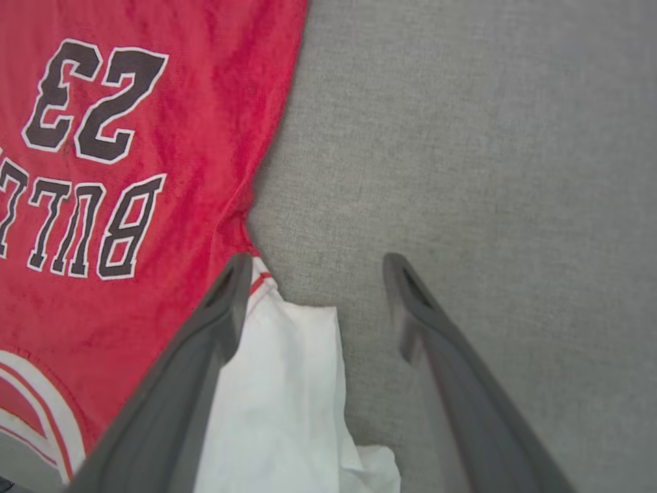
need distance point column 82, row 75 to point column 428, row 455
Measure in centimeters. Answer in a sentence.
As the crow flies, point column 82, row 75 to point column 428, row 455 is 32.4cm.
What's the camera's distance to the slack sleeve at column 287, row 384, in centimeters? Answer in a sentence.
The camera sees the slack sleeve at column 287, row 384 at a depth of 16.6cm.
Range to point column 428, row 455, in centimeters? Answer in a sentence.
Along the camera's viewing axis, point column 428, row 455 is 18.0cm out.
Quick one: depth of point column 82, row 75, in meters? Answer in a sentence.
Point column 82, row 75 lies at roughly 0.216m from the camera.
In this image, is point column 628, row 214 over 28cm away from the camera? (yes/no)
no
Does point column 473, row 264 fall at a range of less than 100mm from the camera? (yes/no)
no
